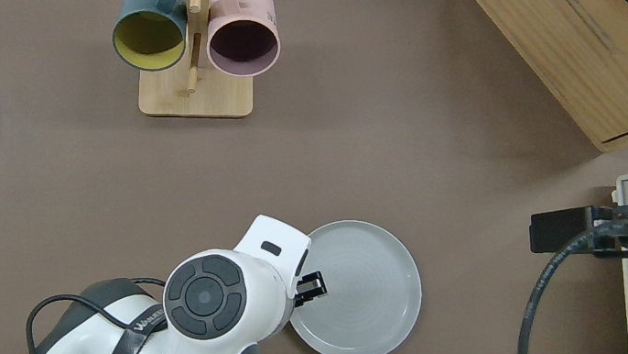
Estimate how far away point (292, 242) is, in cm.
65.7
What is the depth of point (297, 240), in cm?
65.7
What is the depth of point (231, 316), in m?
0.508
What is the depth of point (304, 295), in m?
0.782
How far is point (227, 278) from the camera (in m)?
0.518
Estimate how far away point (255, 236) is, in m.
0.666
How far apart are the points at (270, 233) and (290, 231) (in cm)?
2.1
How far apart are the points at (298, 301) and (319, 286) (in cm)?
4.5
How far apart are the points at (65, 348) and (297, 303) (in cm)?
31.6
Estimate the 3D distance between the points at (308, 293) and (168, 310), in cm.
31.3
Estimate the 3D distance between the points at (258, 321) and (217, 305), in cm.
5.3
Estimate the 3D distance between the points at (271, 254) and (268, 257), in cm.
0.4
